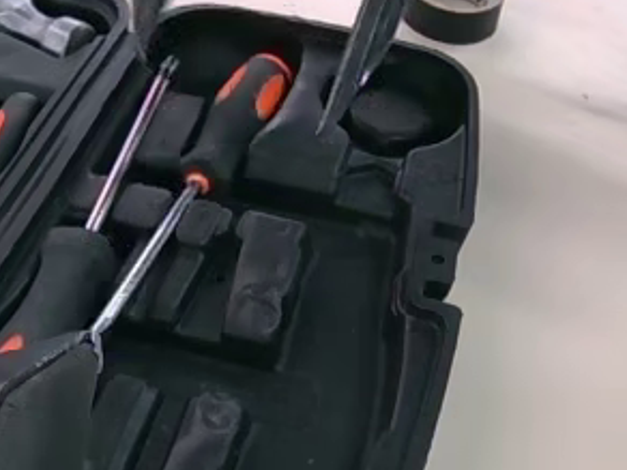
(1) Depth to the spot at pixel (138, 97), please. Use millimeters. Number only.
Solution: 333
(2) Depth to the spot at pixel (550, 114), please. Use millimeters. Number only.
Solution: 376
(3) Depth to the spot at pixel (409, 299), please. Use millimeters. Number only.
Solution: 260
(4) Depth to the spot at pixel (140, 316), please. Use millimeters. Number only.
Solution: 258
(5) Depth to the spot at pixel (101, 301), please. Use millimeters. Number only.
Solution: 261
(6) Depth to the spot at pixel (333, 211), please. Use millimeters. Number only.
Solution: 304
